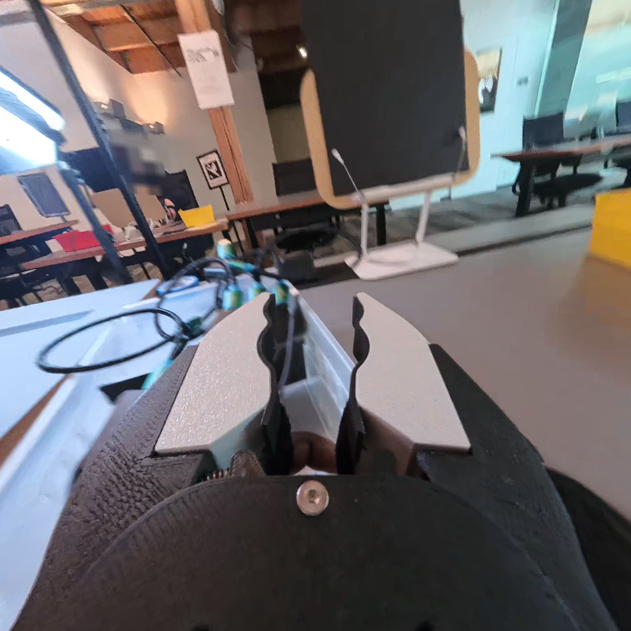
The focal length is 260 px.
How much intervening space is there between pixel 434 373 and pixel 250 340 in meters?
0.062

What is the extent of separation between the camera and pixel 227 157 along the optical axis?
2392mm

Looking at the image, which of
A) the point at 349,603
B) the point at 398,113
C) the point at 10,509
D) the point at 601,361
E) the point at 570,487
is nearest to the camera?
the point at 349,603

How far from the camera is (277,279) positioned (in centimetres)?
30.5

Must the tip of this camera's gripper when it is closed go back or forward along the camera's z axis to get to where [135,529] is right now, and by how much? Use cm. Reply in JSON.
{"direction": "back", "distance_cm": 9.8}

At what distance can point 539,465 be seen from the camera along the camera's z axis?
0.058 meters

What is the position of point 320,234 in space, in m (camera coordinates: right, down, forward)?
(0.036, -0.570, 1.854)

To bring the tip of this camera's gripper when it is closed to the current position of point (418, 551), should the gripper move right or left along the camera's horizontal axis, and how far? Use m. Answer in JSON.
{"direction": "right", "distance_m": 0.017}

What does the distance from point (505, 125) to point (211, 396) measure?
6315mm

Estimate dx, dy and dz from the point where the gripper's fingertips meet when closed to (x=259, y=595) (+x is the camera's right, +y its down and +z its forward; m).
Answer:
(-0.008, 0.051, -0.105)

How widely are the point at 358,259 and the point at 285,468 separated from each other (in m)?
0.562

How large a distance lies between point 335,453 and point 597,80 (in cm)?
652.2

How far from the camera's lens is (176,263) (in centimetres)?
184.9

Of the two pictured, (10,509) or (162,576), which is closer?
(162,576)

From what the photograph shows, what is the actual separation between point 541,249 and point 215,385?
718mm

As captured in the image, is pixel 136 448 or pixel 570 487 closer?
pixel 136 448

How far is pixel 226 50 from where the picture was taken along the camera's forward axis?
4695mm

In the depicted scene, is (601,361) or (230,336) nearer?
(230,336)

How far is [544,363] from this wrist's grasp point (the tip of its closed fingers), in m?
0.299

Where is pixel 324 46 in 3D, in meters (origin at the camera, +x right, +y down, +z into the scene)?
(0.015, -0.467, 0.459)

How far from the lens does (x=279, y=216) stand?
5.861 feet

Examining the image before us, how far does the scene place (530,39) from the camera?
3.975m

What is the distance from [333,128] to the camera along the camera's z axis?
1.597 feet

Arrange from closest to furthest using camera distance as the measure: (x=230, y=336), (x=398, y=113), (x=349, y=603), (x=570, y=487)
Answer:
(x=349, y=603) < (x=230, y=336) < (x=570, y=487) < (x=398, y=113)

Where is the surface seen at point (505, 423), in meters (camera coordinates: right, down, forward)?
(0.048, 0.027, 0.067)

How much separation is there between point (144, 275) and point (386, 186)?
3.354m

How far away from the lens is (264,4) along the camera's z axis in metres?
4.456
